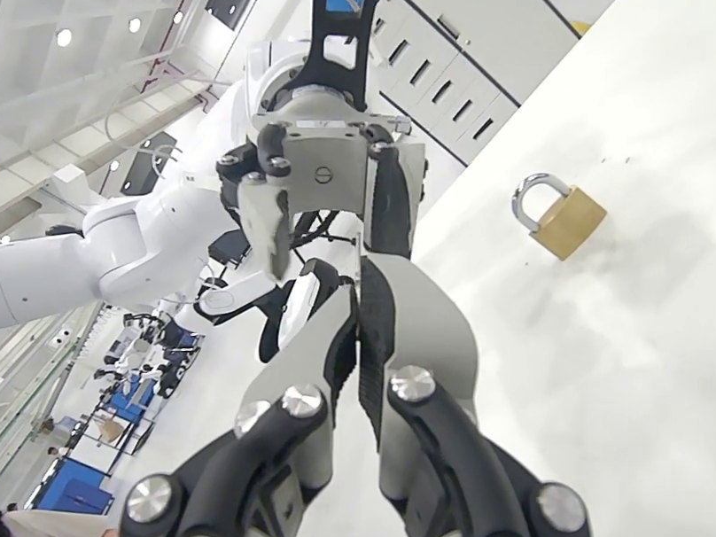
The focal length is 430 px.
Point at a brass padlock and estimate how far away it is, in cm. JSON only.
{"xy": [565, 220], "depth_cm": 29.2}
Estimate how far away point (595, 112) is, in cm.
36.2
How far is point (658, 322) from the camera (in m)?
0.218
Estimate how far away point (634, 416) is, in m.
0.204
